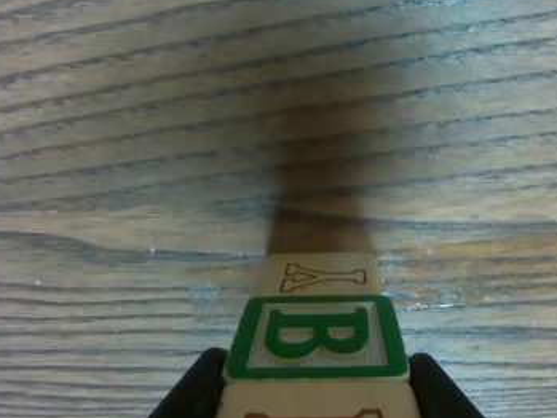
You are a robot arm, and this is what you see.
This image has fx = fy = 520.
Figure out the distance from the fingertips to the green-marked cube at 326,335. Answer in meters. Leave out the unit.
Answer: 0.009
